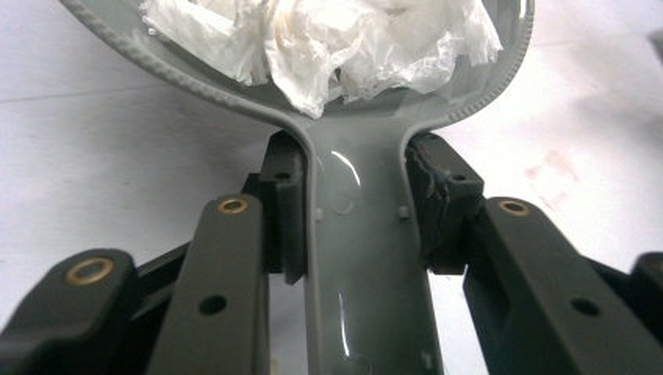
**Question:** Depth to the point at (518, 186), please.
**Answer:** ~20 cm

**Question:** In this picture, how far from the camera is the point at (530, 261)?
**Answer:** ~6 cm

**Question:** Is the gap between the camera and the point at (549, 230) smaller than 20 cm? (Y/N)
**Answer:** Y

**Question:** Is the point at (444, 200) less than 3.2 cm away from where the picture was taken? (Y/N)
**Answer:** N

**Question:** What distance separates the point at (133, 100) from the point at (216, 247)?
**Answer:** ~11 cm

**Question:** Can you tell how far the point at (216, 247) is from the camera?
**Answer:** ~6 cm

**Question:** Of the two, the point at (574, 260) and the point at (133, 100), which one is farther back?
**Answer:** the point at (133, 100)

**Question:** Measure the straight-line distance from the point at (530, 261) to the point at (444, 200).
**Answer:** ~2 cm

